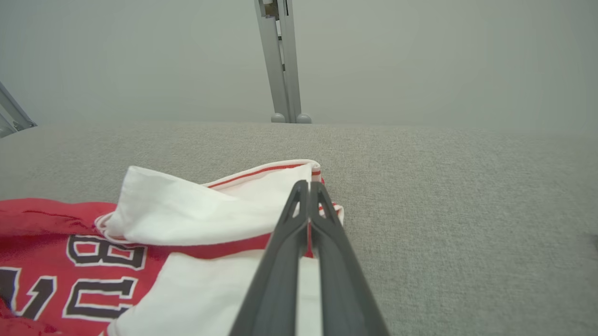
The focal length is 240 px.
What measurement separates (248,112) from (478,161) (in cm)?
54.7

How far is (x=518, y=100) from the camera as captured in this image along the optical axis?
1.618ft

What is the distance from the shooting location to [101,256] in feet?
0.52

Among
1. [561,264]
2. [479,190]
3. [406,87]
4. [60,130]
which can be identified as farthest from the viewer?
[406,87]

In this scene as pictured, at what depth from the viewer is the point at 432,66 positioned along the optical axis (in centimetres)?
49.2

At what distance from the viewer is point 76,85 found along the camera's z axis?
0.69 meters

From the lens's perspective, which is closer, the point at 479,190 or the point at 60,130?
the point at 479,190

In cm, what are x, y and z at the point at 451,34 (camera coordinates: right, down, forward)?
(30.0, -26.2, 45.0)

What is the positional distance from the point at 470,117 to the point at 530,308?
531 mm

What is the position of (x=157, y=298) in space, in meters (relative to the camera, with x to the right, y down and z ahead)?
(-0.082, 0.076, 0.134)

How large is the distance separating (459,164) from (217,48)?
0.56m

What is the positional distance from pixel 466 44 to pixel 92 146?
0.68 meters

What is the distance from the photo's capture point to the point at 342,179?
224 mm

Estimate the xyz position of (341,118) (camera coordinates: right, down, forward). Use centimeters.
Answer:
(11.0, -12.8, 61.0)

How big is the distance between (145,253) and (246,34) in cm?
51.5

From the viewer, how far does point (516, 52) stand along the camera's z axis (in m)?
0.44

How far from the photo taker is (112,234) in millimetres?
152

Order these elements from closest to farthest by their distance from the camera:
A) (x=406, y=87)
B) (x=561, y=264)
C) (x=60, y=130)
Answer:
(x=561, y=264) < (x=60, y=130) < (x=406, y=87)

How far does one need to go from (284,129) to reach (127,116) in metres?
0.67

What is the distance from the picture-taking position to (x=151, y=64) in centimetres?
61.1

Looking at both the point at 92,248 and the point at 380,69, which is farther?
the point at 380,69

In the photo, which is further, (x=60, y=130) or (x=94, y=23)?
(x=94, y=23)

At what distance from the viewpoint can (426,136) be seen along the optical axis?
28.6 cm
